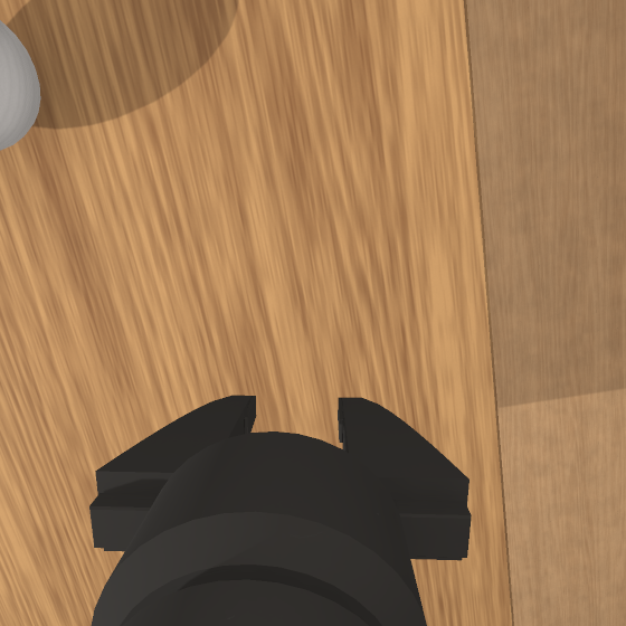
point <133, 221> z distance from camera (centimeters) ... 21.6
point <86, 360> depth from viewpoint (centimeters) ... 23.4
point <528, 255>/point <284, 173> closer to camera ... point <284, 173>
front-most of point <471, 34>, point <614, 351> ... point <471, 34>
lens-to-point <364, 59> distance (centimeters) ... 19.6
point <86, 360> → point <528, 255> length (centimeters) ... 101.9
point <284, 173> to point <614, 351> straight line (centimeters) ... 116.8
